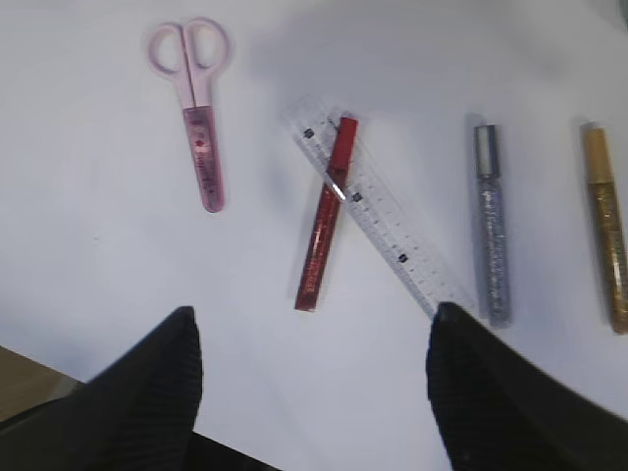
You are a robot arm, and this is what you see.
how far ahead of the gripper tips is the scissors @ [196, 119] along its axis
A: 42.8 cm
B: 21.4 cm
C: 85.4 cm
B
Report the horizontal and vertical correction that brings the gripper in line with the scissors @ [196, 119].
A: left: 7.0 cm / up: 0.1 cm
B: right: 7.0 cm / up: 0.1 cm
A
